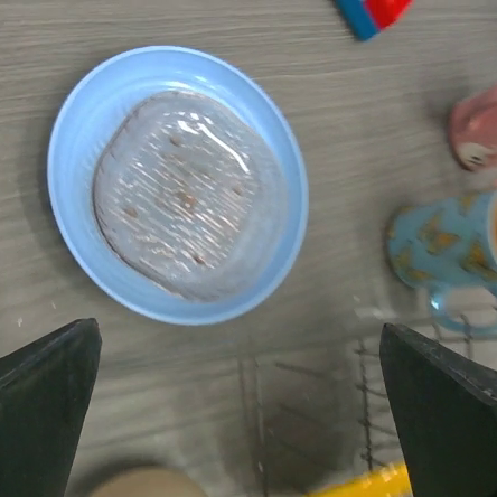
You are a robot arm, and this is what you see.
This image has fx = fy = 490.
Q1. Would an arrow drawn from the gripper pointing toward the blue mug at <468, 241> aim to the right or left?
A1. Right.

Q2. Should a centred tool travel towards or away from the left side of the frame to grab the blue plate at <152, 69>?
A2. Towards.

